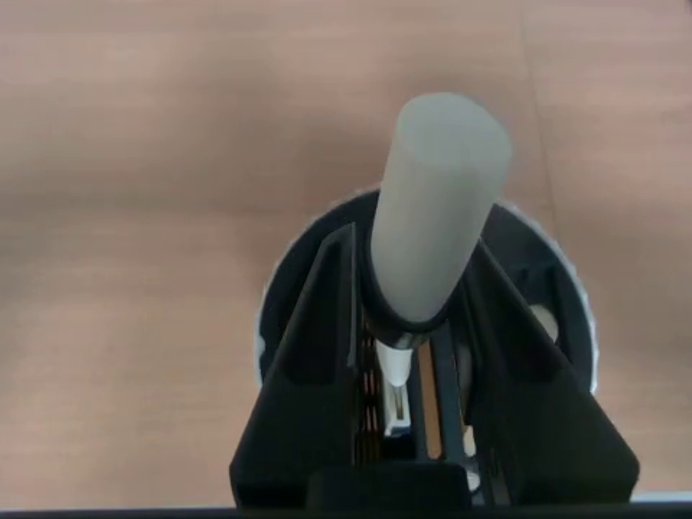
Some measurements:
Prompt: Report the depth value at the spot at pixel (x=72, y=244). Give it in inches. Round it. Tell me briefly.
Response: Close to 17 inches.

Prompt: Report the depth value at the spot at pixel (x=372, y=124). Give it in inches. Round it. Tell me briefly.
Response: Close to 18 inches.

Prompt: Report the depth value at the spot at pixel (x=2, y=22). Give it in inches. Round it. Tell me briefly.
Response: Close to 20 inches.

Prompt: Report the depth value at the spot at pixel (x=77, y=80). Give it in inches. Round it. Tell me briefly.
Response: Close to 19 inches.

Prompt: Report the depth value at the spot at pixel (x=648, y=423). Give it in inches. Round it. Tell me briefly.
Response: Close to 15 inches.

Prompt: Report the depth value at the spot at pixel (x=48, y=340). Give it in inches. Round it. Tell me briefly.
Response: Close to 16 inches.

